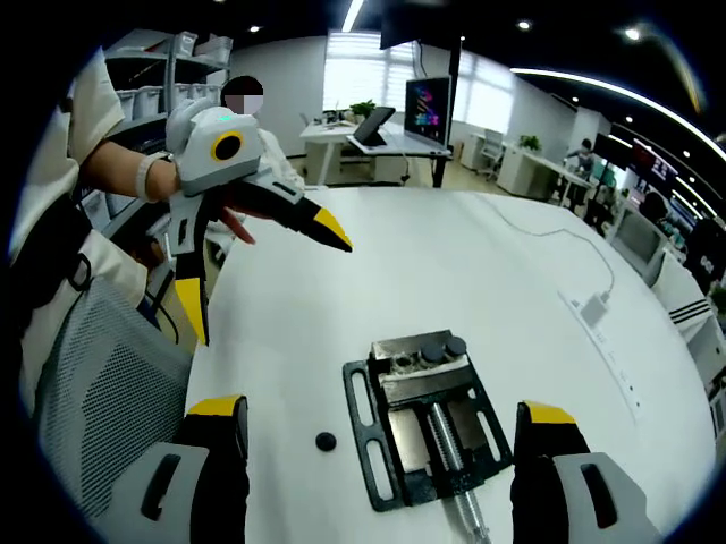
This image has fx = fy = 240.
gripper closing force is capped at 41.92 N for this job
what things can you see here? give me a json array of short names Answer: ["vise", "white table", "small black discs", "gripper with yellow tips", "mesh chair", "power strip", "charger with cable", "monitor", "shelves with bins", "potted plants", "people"]
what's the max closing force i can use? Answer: 41.92 N
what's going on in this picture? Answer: a metal vise lies on a white table in an office, with gripper fingers at the bottom edge and someone at the left wearing a similar yellow-tipped gripper on their hand.
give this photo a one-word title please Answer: workbench
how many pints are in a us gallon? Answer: 8 pints
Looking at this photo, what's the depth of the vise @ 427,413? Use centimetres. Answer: 17.7
